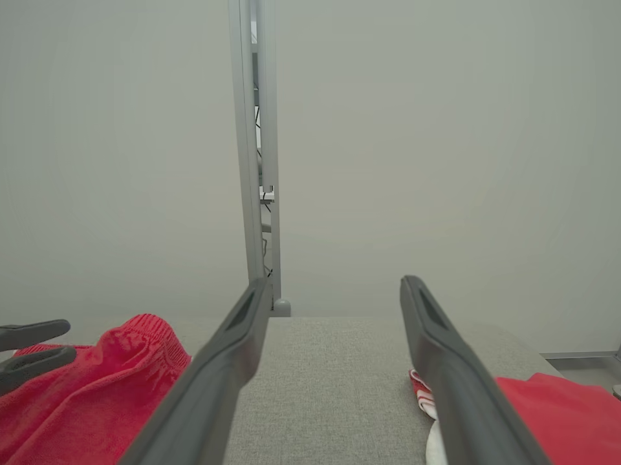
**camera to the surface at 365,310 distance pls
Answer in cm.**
~75 centimeters.

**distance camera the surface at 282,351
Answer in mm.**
~358 millimeters.

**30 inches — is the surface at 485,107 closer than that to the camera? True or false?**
True.

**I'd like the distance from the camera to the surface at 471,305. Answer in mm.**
~748 millimeters.

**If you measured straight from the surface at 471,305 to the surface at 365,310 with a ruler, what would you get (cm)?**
~26 centimeters.

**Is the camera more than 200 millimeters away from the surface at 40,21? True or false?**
True.

